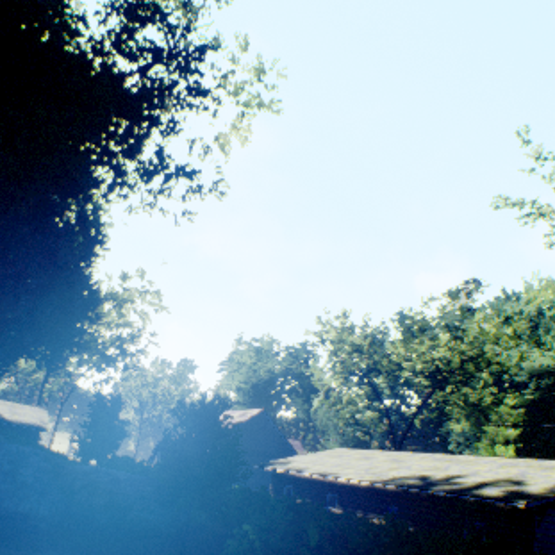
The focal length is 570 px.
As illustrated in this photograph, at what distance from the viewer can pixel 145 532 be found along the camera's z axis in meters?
17.2

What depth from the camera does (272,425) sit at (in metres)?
64.6

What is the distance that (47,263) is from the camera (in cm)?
3923

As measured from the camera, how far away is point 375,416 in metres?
57.1

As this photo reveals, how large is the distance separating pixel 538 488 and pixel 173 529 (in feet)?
44.0

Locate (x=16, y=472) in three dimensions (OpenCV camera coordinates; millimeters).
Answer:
(-8020, 6004, 15905)

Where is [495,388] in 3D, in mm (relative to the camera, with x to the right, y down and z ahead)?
(28128, 15425, 79629)

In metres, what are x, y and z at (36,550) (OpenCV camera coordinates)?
(-6.18, 7.04, 13.05)

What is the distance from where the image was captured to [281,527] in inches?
325

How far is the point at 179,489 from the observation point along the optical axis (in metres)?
16.7

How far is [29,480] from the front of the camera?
15.8m

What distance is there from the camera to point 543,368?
72289 millimetres

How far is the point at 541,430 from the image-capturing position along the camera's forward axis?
262 ft

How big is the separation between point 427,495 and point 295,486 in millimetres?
11467

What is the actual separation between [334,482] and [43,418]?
33395 mm
